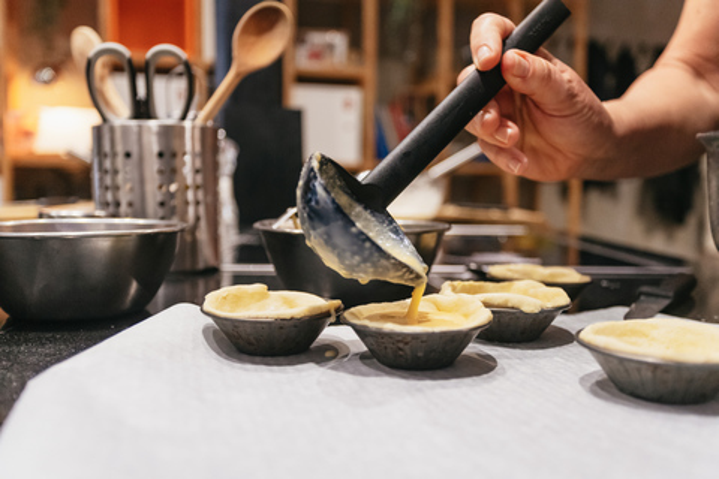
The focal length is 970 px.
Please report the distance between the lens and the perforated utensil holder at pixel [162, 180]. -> 82.7 cm.
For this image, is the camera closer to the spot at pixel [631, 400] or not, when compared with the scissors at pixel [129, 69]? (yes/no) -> Yes.
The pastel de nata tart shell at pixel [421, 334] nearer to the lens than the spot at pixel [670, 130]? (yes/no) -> Yes.
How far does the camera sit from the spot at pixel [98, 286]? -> 65.4 cm.
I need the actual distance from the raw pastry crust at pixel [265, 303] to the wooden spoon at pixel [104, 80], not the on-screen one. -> 38.5 cm.
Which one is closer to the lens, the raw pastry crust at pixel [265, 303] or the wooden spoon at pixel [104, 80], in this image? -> The raw pastry crust.
